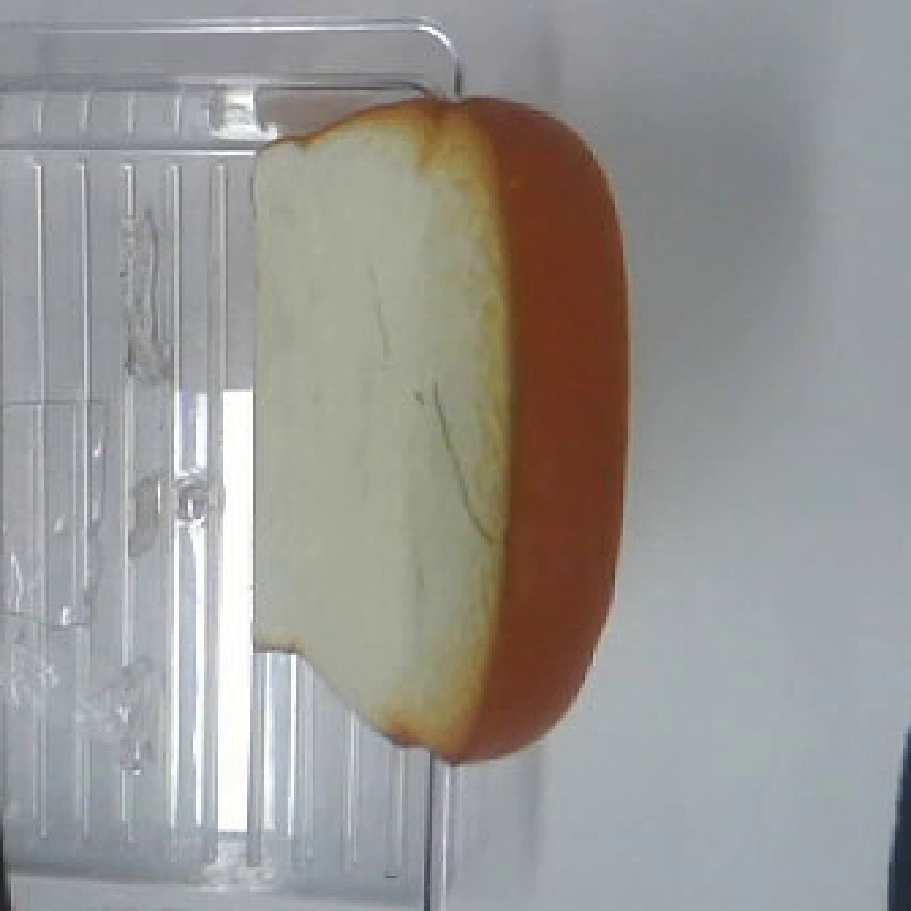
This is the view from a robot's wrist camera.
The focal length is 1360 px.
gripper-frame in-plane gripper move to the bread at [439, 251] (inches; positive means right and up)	(+0.2, +1.3)
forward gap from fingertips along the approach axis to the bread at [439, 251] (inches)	3.8
